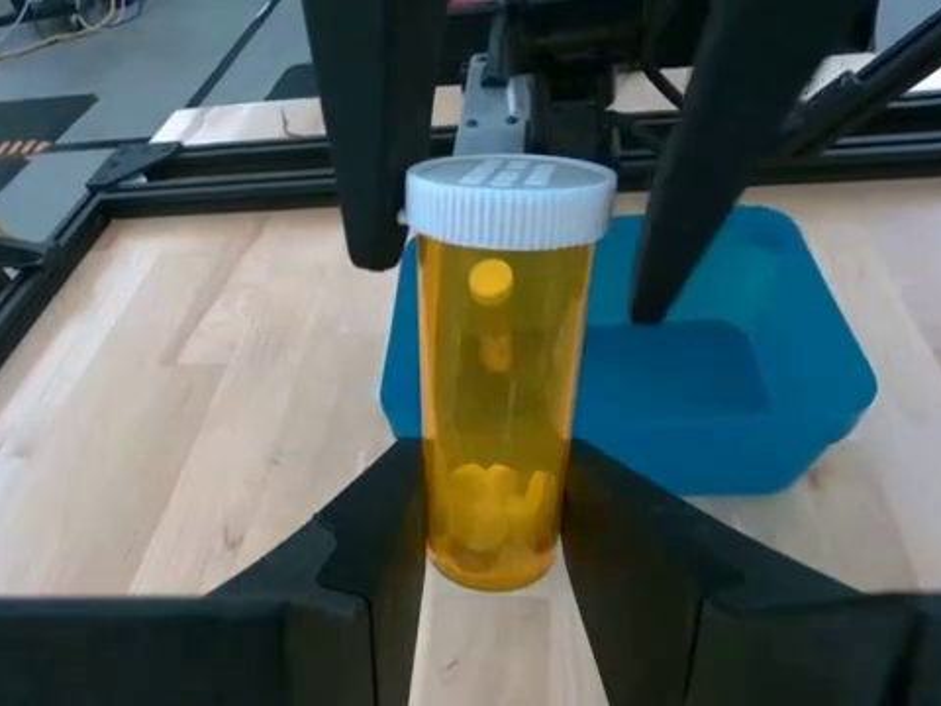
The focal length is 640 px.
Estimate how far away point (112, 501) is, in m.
0.322
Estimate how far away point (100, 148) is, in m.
2.501
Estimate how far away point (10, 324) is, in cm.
41.5
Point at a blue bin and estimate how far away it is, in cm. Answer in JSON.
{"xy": [726, 391], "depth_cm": 31.4}
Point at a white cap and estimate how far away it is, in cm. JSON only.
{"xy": [498, 202], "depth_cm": 7.4}
